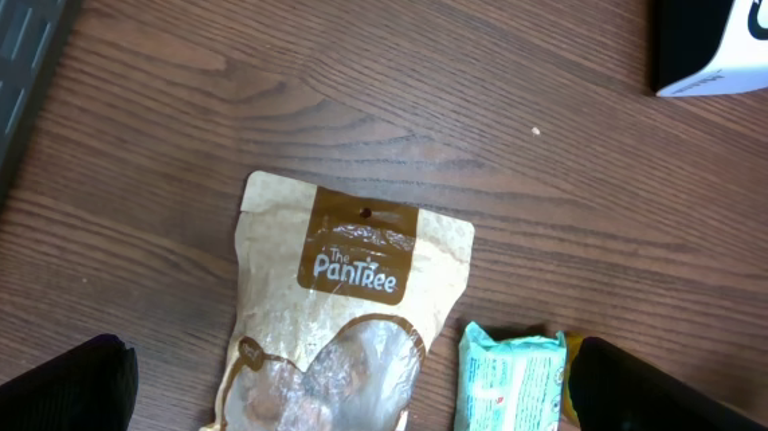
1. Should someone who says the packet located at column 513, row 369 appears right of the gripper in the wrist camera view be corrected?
No.
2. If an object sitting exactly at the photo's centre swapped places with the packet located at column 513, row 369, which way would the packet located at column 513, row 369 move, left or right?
Left.
